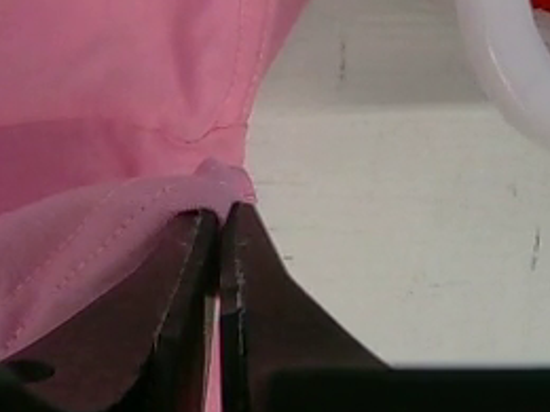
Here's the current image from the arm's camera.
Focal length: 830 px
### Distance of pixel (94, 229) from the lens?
Around 19.1 centimetres

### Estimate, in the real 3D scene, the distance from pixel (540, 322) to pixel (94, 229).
Around 18.2 centimetres

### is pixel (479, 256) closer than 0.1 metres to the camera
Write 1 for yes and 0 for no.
0

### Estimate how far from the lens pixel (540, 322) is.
Around 30.5 centimetres

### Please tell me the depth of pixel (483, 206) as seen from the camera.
Around 28.2 centimetres

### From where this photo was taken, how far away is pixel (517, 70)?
Around 14.6 centimetres

